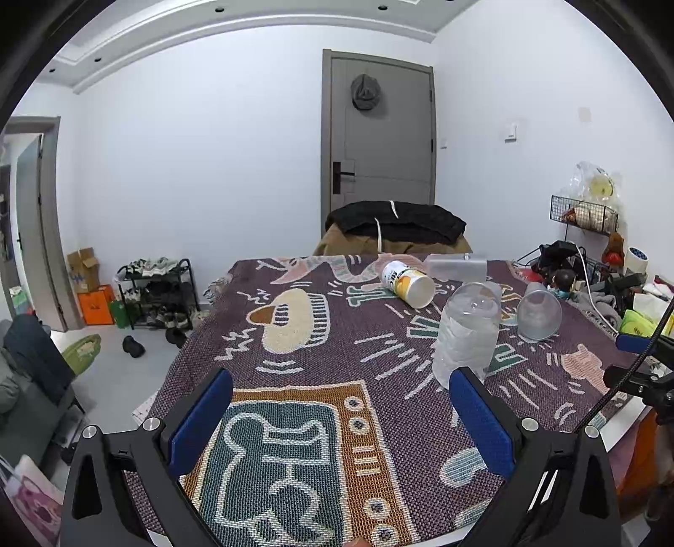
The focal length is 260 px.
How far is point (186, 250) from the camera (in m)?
1.743
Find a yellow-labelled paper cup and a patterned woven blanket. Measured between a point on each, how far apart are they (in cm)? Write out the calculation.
Yellow-labelled paper cup: at (413, 285), depth ≈ 44.6 cm
Patterned woven blanket: at (340, 439), depth ≈ 21.5 cm
Offset across the image ≈ 19.7 cm
Depth offset = 44.6 - 21.5 = 23.1 cm
Straight-line distance = √(offset across the image² + depth offset²) = √(19.7² + 23.1²) = 30.4 cm
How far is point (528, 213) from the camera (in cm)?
96.9
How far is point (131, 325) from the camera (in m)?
1.643
